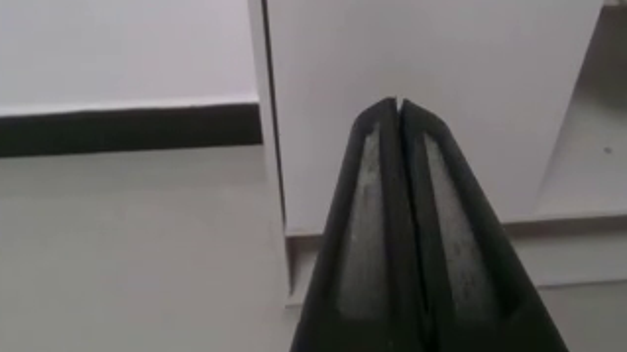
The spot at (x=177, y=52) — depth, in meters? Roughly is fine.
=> 0.54 meters from the camera.
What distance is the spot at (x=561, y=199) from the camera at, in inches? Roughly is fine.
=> Roughly 18 inches.
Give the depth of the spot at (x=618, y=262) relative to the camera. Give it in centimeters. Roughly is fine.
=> The spot at (x=618, y=262) sits about 54 centimeters away.
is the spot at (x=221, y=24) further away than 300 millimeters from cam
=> yes
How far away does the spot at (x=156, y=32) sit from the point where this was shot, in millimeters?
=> It's 529 millimeters away.
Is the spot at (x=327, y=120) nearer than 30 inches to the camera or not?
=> yes
